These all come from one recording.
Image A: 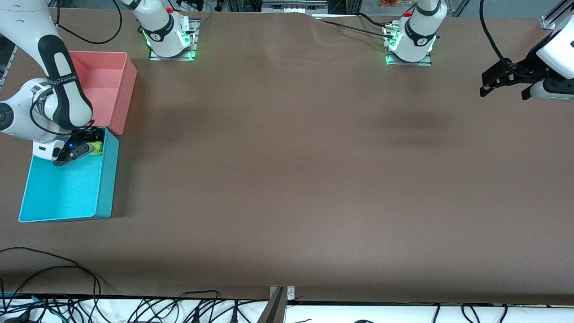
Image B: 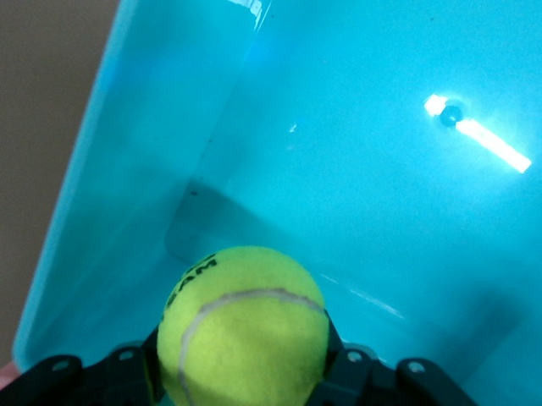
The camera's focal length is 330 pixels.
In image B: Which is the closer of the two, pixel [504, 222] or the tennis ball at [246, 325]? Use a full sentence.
Between pixel [504, 222] and the tennis ball at [246, 325], the one that comes first in depth is the tennis ball at [246, 325].
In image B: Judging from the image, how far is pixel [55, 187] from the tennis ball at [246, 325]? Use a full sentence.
The 3D distance between pixel [55, 187] and the tennis ball at [246, 325] comes to 0.133 meters.
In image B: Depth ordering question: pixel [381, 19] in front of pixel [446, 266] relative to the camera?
Yes.
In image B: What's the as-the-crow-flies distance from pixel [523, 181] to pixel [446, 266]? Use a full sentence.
Pixel [446, 266] lies at a distance from pixel [523, 181] of about 0.052 meters.
